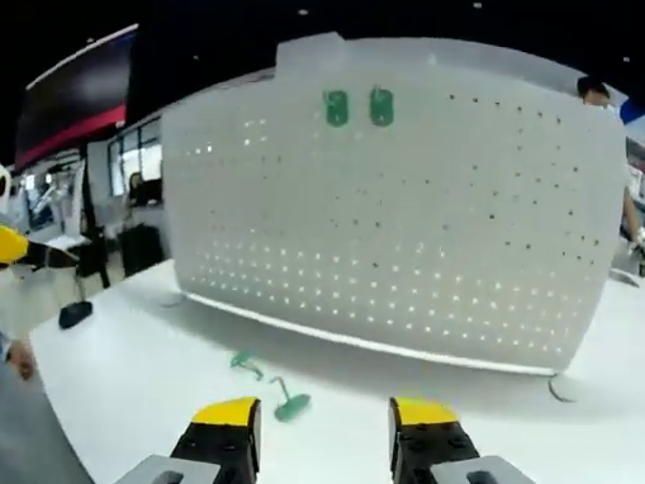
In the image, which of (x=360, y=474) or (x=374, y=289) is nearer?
(x=360, y=474)

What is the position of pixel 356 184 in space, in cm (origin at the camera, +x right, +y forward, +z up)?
(3.9, 30.5, 6.7)

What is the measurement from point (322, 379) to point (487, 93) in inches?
15.13

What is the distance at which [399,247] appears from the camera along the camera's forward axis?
0.999ft

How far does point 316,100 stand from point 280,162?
9.2cm

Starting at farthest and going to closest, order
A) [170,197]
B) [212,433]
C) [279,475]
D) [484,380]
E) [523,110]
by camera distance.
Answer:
[170,197]
[484,380]
[523,110]
[279,475]
[212,433]

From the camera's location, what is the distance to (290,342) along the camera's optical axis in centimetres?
36.9

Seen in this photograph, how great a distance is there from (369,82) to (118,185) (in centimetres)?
579.0

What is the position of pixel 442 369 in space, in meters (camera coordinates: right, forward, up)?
(0.161, 0.302, -0.165)

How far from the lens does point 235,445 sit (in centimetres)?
6.0

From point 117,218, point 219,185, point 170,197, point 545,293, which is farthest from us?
point 117,218

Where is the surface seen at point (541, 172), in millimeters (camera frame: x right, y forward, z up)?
(236, 214, 85)

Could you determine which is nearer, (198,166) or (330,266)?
(330,266)

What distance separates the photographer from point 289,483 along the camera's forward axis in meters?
0.16

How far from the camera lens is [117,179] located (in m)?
4.17

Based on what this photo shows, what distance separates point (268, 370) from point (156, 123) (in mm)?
5776

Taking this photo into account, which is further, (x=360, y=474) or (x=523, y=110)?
(x=523, y=110)

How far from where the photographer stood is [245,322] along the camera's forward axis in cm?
41.6

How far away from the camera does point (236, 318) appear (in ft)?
1.41

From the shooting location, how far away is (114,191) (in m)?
4.14

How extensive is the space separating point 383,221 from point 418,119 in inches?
4.89

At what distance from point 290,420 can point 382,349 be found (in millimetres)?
167

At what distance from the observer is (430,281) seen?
0.30 meters
